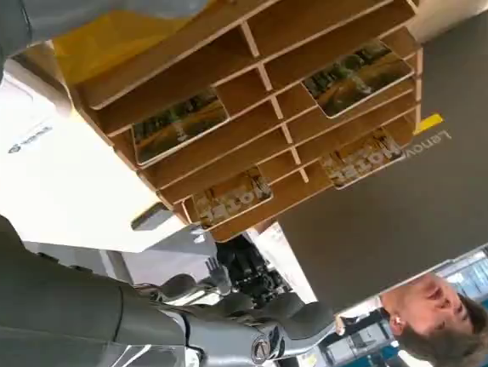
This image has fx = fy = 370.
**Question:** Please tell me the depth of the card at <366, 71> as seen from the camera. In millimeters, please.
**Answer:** 217

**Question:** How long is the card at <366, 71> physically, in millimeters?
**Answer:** 53

